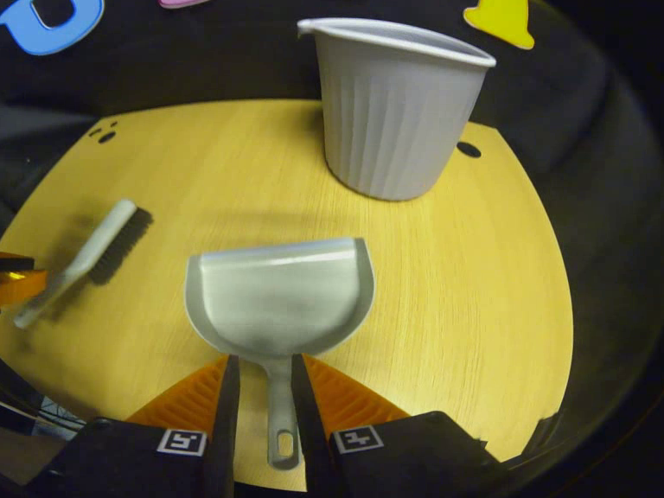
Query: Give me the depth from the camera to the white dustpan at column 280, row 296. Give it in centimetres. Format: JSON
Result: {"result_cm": 28.6}
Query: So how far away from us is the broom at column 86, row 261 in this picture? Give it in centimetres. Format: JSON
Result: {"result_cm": 23.4}
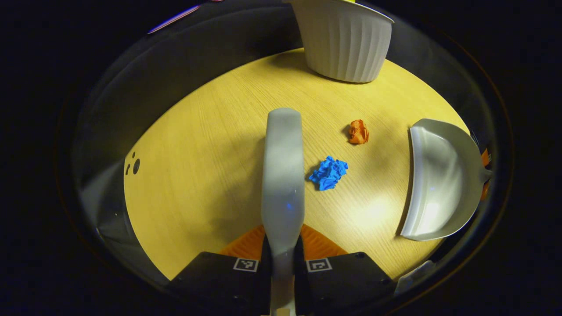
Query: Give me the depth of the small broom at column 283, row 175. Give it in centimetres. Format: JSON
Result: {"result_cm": 11.8}
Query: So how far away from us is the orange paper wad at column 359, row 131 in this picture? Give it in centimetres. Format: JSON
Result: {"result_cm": 18.7}
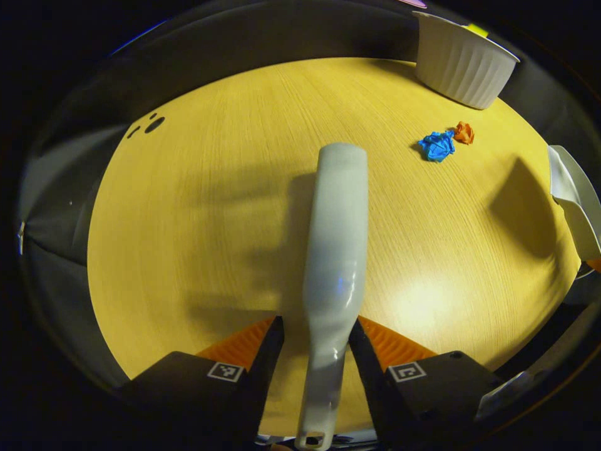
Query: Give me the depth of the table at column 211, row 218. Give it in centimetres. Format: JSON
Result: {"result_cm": 19.5}
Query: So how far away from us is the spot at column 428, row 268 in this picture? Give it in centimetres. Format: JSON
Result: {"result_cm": 15.3}
